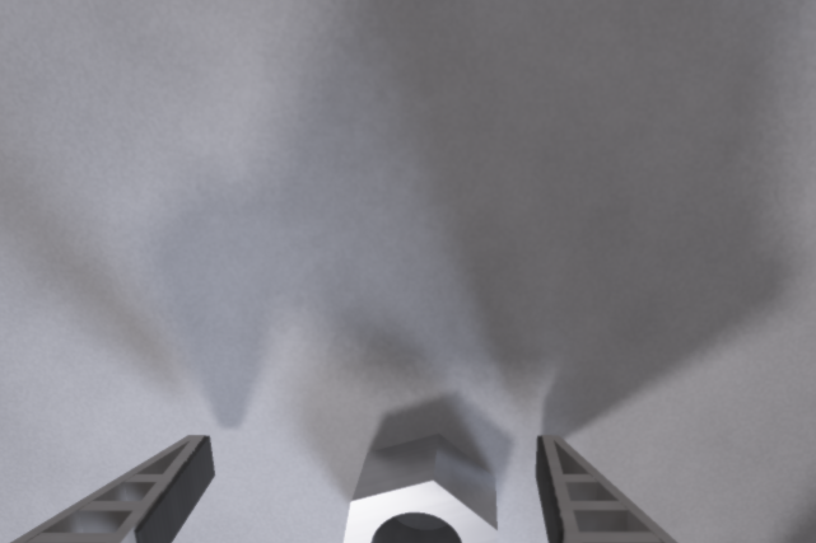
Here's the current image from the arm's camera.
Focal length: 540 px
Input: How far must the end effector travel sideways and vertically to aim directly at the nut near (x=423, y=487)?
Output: The move is 0.4 in to the right and 0.0 in down.
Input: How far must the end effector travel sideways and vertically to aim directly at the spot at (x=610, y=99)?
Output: The move is 1.6 in to the right and 2.5 in up.
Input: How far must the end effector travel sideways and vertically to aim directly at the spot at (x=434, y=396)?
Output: The move is 0.4 in to the right and 0.3 in up.
